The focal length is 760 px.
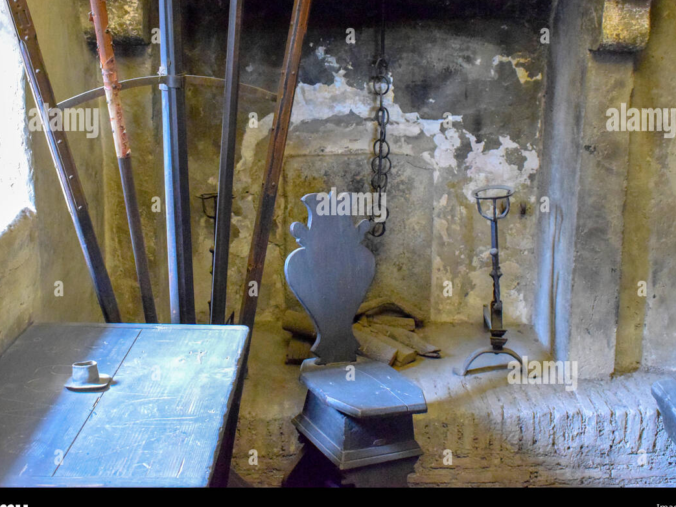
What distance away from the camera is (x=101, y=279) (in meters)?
2.66

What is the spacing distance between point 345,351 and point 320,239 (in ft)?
1.65

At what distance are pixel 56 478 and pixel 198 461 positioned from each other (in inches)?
11.4

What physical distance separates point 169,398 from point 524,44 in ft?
9.04

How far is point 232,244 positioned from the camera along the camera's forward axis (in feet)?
13.2

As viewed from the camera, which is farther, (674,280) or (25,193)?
(674,280)

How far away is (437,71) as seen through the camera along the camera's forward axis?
3878 mm

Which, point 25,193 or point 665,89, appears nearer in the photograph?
point 25,193

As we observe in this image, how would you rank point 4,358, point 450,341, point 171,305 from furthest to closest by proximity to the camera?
point 450,341 → point 171,305 → point 4,358

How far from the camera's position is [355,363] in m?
3.21

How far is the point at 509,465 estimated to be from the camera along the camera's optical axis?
11.1ft

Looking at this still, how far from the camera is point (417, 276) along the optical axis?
4146 millimetres

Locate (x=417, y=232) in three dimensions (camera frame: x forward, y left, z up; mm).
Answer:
(4085, -427, 114)

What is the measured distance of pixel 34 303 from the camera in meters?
2.57

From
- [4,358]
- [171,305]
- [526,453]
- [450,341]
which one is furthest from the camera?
[450,341]

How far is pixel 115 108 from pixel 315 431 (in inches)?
57.0

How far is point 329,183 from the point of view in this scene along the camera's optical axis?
4002 millimetres

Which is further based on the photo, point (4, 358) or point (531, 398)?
point (531, 398)

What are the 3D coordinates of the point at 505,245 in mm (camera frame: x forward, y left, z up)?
(4086, -909, 44)

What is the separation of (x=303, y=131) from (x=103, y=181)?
105cm

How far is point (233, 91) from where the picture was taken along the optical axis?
108 inches

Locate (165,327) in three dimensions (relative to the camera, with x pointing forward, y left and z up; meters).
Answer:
(2.45, 0.55, -0.24)
